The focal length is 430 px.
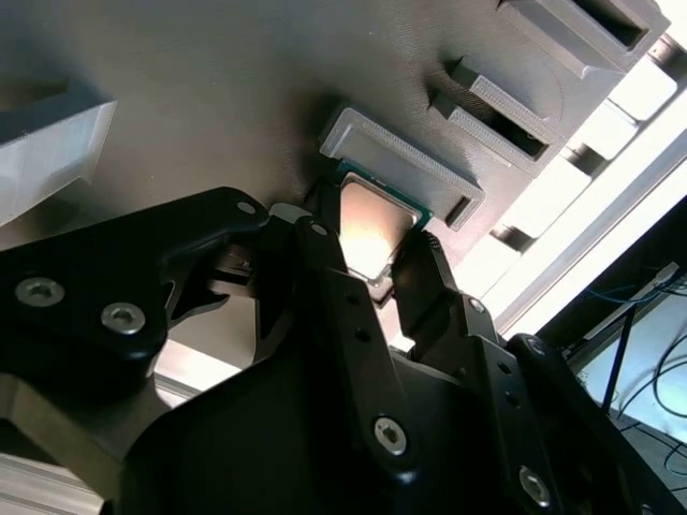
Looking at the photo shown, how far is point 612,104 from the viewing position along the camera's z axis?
0.491 ft

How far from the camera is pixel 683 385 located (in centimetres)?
121.6

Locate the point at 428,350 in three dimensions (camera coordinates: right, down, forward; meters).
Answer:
(0.025, 0.027, 0.122)

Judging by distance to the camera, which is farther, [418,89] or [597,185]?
[597,185]

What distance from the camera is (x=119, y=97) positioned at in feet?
0.468

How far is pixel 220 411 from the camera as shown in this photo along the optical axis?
64 mm

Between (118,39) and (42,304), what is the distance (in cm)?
10.7

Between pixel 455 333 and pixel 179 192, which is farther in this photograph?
pixel 179 192

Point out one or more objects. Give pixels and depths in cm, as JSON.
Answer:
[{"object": "raised holder", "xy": [403, 161], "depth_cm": 14.4}, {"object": "cpu", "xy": [370, 227], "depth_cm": 15.5}]

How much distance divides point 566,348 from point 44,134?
128.1cm

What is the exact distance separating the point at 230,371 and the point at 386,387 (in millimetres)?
162

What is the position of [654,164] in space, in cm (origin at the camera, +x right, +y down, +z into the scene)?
(11.9, -3.5, 16.0)

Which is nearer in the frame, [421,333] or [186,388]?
[421,333]

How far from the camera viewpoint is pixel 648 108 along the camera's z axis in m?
0.150

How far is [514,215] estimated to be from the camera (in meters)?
0.172

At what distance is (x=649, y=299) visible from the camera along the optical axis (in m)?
1.058

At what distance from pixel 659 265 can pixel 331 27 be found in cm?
107.4

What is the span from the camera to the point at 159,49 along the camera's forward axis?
0.135 meters
